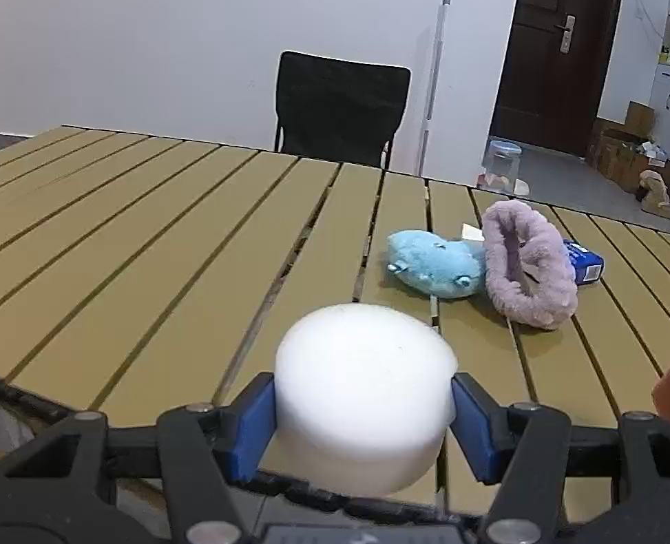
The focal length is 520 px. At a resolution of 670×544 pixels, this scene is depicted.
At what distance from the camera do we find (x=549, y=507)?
0.211ft

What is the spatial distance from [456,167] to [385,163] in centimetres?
52.3

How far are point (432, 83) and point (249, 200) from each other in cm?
141.2

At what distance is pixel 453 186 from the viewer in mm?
682

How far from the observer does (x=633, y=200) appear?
298.7 centimetres

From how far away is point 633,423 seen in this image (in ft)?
0.286

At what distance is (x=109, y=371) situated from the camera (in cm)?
26.7

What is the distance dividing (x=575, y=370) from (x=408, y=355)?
241 mm

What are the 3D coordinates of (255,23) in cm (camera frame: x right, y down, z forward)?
(-30.5, -91.2, 172.9)

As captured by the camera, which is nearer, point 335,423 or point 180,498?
point 180,498

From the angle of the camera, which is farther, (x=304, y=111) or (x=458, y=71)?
(x=458, y=71)

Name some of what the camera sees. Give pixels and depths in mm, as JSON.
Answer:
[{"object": "purple fuzzy scrunchie", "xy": [531, 275], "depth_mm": 354}, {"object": "blue plush toy", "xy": [434, 264], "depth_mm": 375}, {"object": "white foam puck", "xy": [365, 392], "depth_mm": 131}, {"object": "slatted wooden table", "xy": [128, 240], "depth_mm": 415}, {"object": "black chair", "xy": [341, 120], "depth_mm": 1364}]

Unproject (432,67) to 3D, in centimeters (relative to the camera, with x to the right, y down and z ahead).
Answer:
(34.3, -72.8, 171.0)

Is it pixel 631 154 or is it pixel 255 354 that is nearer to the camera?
pixel 255 354

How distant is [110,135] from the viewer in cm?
72.0

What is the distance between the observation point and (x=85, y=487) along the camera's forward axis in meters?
0.071

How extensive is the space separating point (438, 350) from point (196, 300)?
0.238 meters

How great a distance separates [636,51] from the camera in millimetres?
3419
